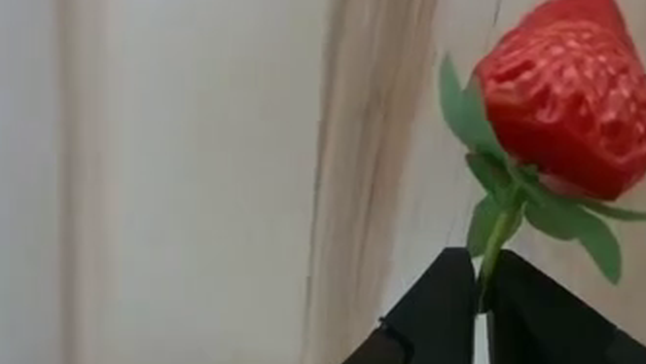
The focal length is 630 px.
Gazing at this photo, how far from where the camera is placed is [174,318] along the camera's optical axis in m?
0.159

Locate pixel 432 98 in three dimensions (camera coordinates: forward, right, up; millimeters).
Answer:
(137, 24, 18)

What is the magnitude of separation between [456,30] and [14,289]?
12.0cm

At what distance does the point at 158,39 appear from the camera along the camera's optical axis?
14.1 centimetres

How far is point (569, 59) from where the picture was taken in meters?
0.087

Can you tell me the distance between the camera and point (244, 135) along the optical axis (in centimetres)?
14.4

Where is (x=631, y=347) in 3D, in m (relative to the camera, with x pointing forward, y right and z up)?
(0.066, 0.034, -0.018)

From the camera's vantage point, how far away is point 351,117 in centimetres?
14.0

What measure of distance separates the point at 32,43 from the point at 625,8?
12.8 centimetres

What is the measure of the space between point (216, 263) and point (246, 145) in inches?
1.17

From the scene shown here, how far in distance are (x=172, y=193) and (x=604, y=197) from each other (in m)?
0.097

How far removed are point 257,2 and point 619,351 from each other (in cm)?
10.2

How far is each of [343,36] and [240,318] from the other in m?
0.072

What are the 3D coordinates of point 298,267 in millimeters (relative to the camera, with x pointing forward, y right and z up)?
(152, -5, -20)

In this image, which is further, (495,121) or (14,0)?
(14,0)

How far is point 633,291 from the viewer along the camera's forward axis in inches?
5.64

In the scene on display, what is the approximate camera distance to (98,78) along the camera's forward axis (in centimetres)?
14.5

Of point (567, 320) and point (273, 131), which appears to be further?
point (273, 131)

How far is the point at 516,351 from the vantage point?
0.078 m

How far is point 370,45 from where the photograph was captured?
0.135 m

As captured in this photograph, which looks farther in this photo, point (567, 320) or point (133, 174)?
point (133, 174)
